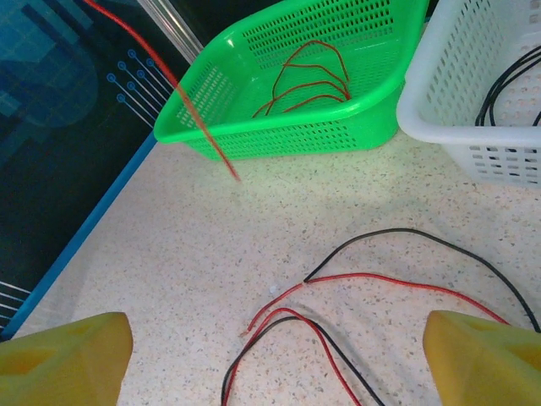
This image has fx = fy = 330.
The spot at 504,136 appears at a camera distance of 18.9 cm.
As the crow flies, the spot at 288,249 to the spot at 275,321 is 7.8 cm.
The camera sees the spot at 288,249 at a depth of 36.2 cm.
